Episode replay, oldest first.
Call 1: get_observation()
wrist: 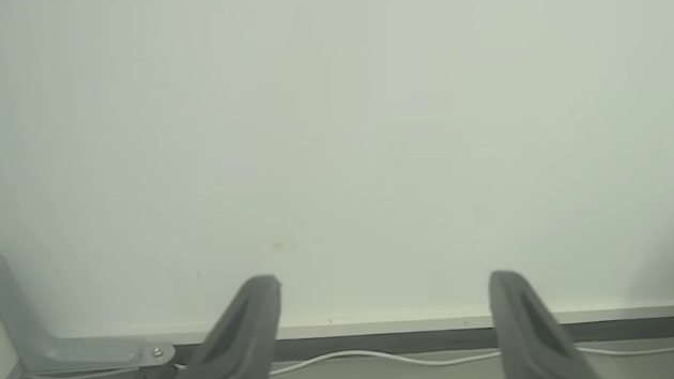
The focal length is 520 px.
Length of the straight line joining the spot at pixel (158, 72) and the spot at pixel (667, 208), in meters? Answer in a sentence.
My estimate is 0.707 m.
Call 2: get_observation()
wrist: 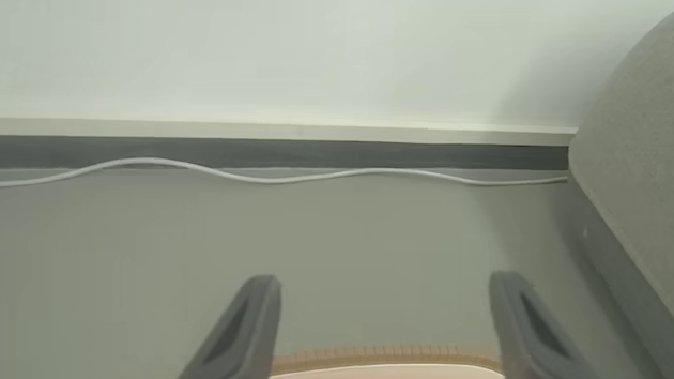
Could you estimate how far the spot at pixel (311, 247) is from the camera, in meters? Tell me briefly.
0.602 m or so.
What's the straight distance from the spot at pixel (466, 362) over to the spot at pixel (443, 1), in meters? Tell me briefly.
0.413 m or so.
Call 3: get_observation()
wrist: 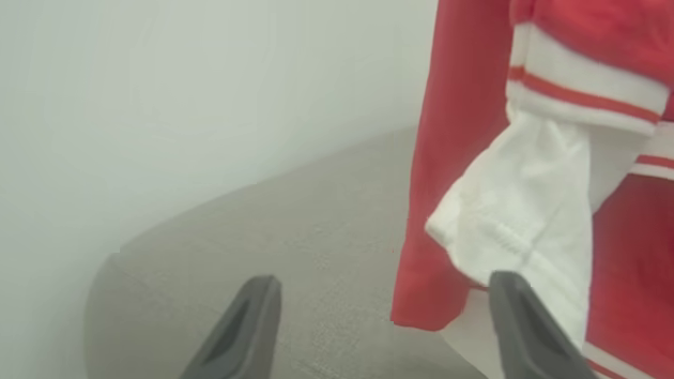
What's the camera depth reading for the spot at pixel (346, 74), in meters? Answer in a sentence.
It's 1.052 m away.
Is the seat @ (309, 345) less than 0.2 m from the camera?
no
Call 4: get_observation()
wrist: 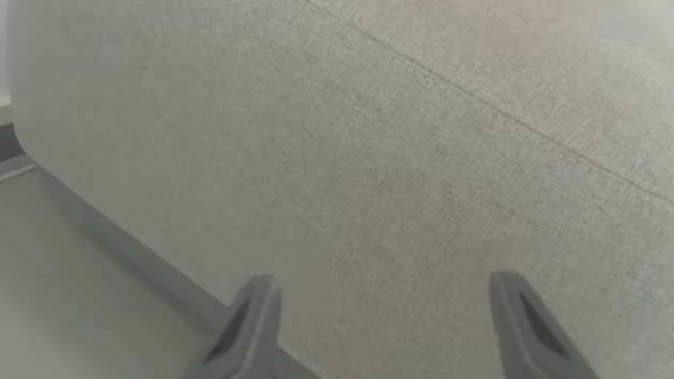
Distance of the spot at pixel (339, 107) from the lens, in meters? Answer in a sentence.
I'd estimate 0.290 m.
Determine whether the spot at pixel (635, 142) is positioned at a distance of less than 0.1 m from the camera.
no
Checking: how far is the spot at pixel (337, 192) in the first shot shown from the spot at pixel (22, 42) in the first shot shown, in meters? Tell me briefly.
Estimated: 0.392 m.
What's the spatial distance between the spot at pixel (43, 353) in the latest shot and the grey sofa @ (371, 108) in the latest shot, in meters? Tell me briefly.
Straight line: 0.363 m.
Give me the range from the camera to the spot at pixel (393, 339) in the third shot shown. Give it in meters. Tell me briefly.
Roughly 0.394 m from the viewpoint.
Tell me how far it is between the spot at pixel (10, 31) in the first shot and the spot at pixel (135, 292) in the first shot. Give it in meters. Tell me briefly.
Estimated: 0.362 m.
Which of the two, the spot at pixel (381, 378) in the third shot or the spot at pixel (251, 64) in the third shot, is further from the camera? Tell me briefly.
Farther: the spot at pixel (251, 64) in the third shot
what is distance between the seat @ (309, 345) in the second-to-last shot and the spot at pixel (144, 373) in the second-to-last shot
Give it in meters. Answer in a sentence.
My estimate is 0.196 m.
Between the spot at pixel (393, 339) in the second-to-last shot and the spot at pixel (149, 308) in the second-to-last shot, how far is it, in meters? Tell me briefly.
Best guess: 0.246 m.
